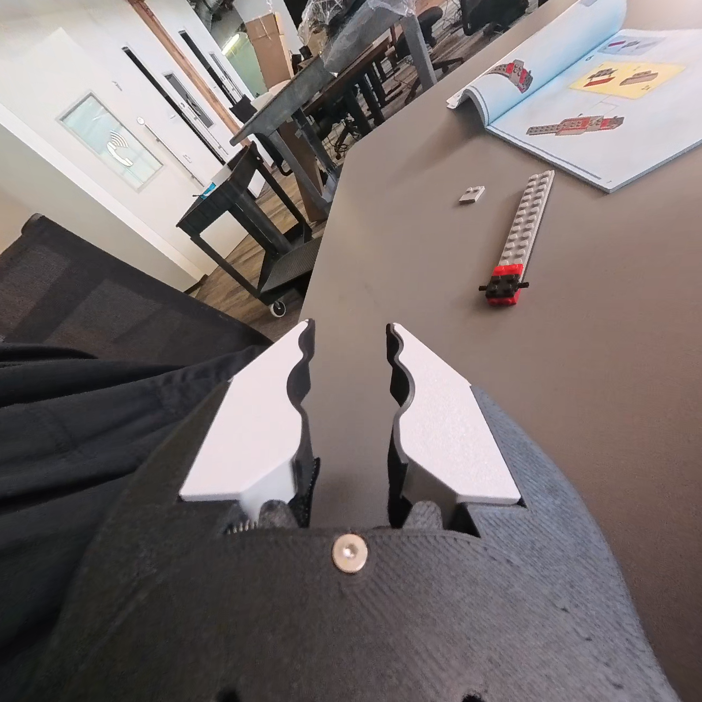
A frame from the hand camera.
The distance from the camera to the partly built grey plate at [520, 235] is 19.9 cm.
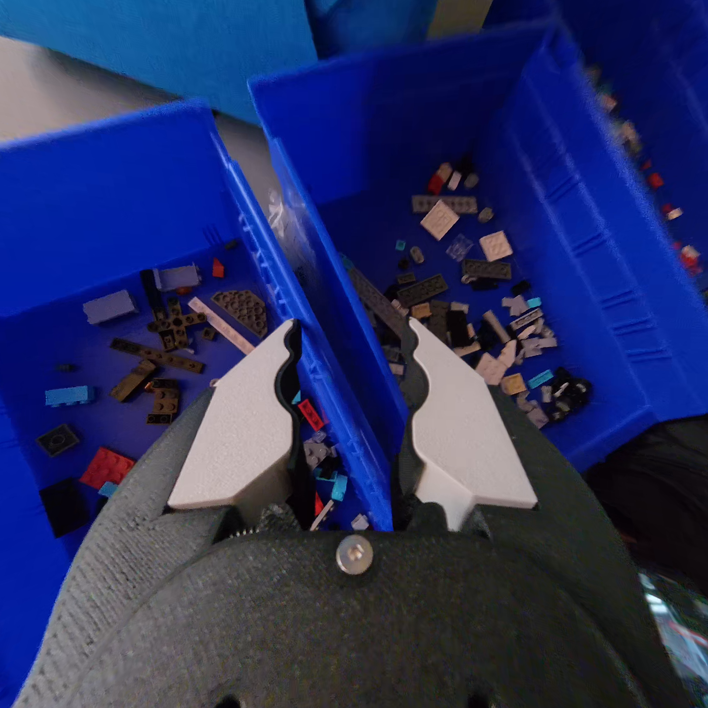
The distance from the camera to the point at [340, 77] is 17.1 cm.
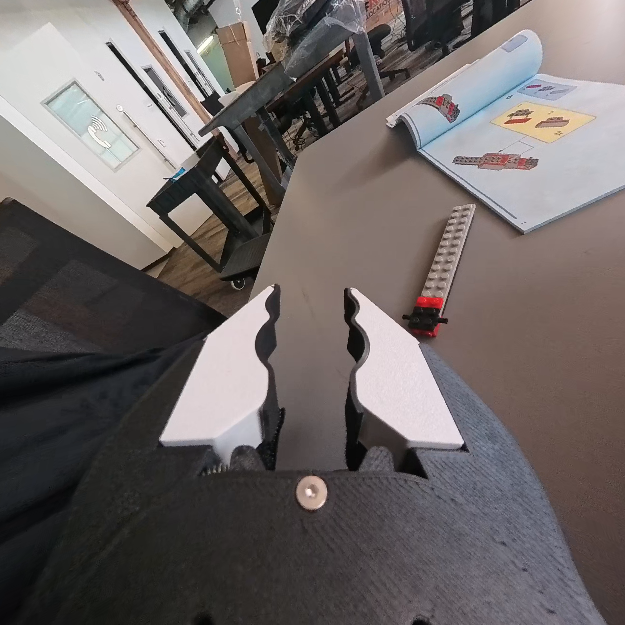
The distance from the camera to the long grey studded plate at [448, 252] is 19.5 cm.
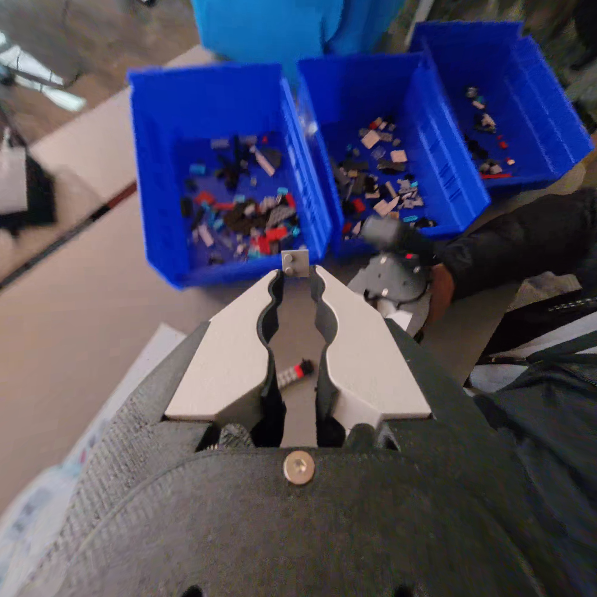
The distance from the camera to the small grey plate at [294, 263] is 15.0 cm.
